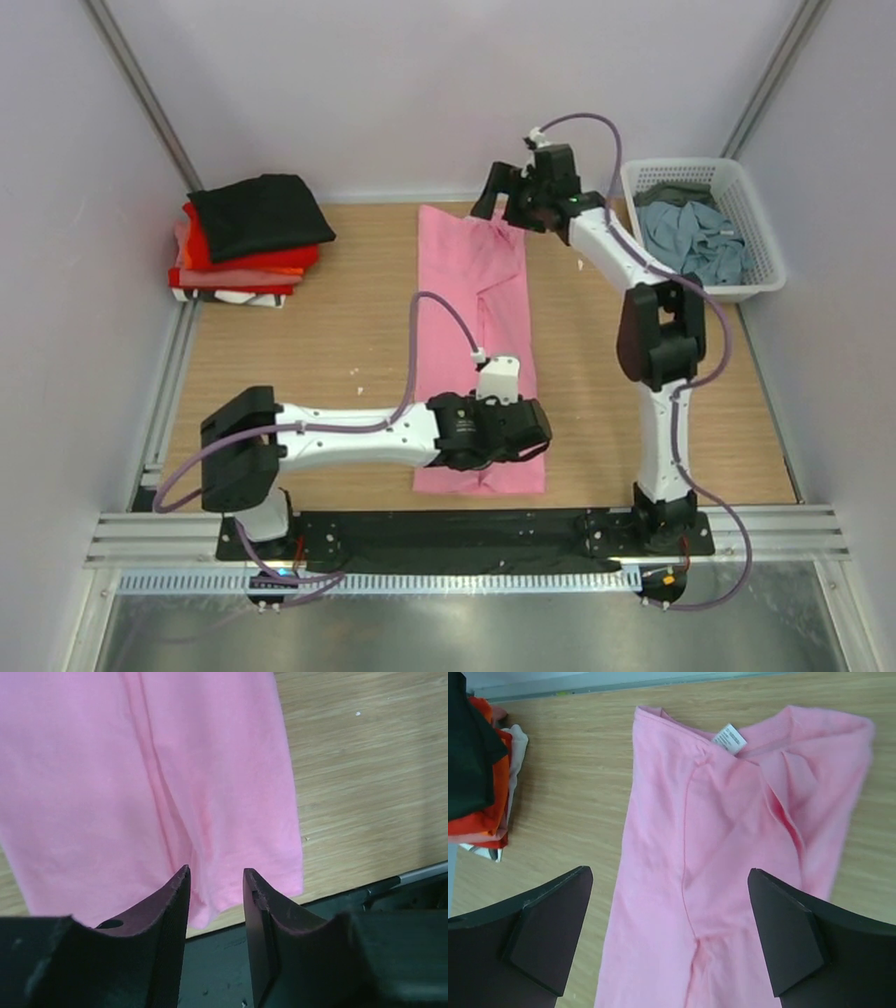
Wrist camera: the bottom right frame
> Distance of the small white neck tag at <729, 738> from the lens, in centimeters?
28 cm
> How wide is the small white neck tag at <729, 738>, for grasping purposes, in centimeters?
2 cm
